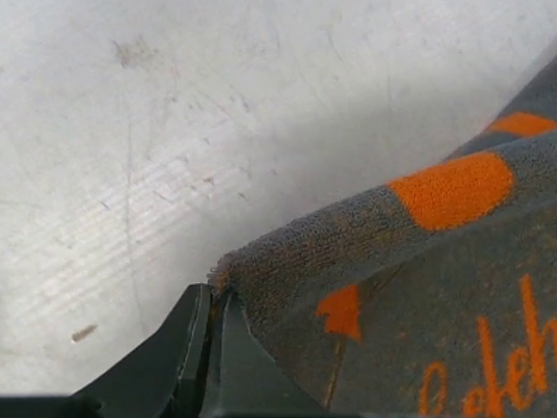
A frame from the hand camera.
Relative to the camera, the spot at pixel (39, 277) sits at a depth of 24 centimetres.
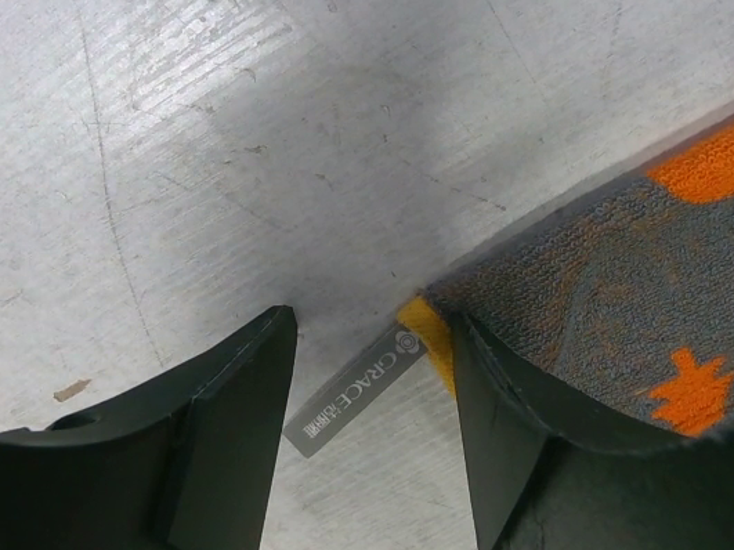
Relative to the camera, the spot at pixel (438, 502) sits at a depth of 19 centimetres.
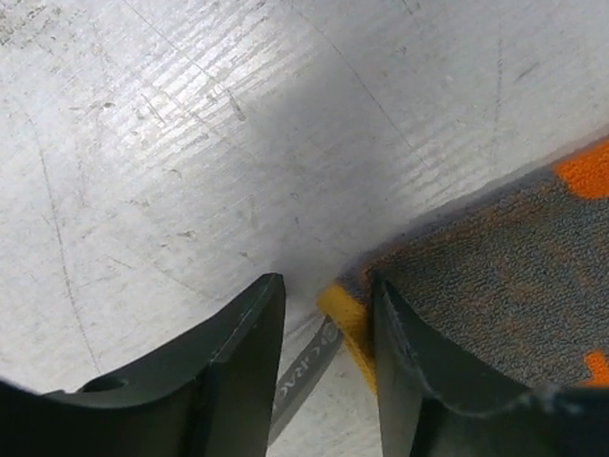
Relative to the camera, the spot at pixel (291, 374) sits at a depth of 16 centimetres.
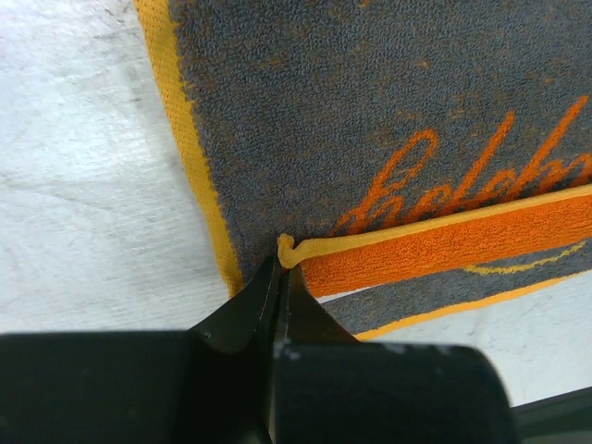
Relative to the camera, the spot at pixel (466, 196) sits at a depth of 15 centimetres.
